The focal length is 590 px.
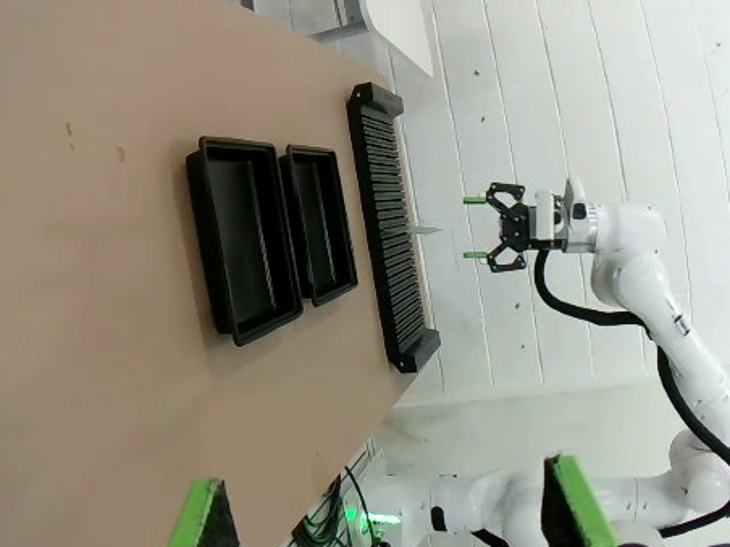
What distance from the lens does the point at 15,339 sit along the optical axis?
1.056ft

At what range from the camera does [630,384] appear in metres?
1.89

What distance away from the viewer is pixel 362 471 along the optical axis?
1.13m

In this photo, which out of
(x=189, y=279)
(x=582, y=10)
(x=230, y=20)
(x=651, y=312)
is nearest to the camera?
(x=189, y=279)

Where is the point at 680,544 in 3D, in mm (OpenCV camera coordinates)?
(1259, 1088, 1931)

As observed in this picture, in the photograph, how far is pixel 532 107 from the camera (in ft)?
6.48

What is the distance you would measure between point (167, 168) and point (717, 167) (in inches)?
76.21

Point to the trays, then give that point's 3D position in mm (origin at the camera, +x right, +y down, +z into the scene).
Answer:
(247, 236), at (-122, -39, 600)

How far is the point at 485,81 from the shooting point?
201.8 cm

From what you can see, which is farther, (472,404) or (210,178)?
(472,404)

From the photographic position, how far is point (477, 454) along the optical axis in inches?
83.23

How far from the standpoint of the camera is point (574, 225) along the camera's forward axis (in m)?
0.88

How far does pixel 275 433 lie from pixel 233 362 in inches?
4.00

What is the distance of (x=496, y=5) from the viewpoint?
6.453 feet

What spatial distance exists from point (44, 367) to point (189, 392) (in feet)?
0.52

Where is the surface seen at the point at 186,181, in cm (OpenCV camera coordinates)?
(-16.3, -8.4, 51.4)

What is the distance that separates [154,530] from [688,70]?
82.87 inches

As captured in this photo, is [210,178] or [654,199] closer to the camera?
[210,178]
